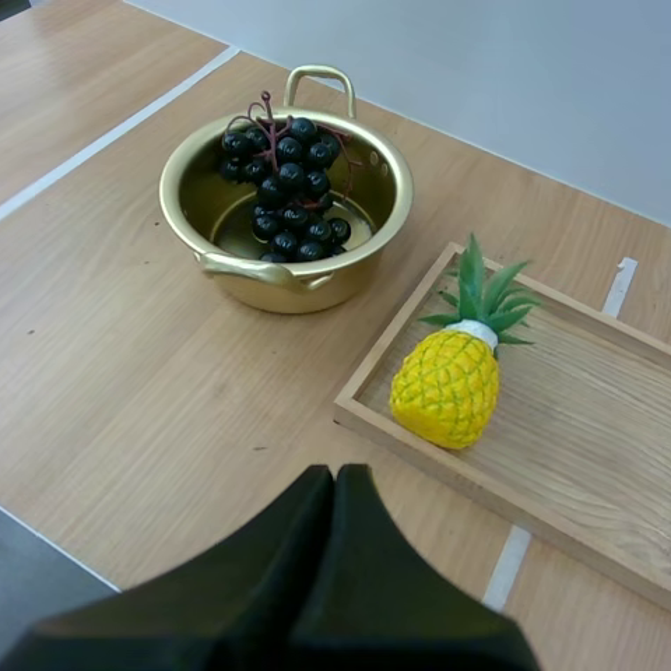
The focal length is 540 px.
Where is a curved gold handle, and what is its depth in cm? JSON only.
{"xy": [217, 264], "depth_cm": 28.8}
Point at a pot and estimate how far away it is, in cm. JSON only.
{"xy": [204, 208], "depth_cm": 39.2}
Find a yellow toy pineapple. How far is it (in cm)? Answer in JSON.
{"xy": [443, 397], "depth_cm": 28.9}
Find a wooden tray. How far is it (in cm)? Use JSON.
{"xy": [639, 457], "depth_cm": 34.0}
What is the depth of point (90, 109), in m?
0.494
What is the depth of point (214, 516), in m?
0.305
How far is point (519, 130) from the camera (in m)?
0.479
